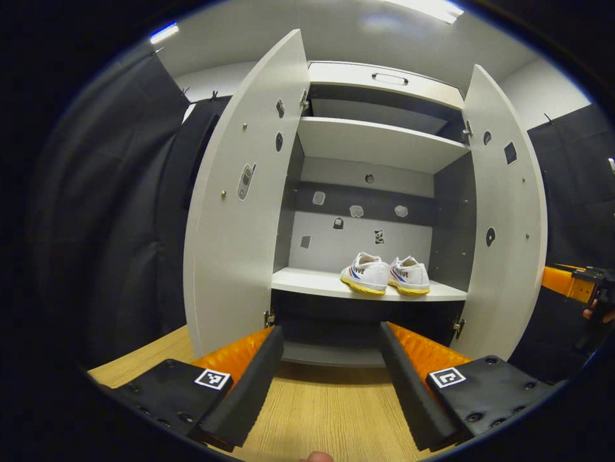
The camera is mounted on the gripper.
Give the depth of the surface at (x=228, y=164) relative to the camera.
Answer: ~0.210 metres
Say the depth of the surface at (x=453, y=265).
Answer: ~0.479 metres
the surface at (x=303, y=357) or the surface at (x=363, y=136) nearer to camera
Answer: the surface at (x=303, y=357)
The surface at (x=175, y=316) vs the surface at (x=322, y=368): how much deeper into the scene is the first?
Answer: ~0.318 metres
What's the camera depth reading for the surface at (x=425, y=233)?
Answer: ~0.649 metres
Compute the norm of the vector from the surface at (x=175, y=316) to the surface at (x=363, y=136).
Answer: ~1.220 metres
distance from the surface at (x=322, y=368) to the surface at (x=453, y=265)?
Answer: ~0.541 metres
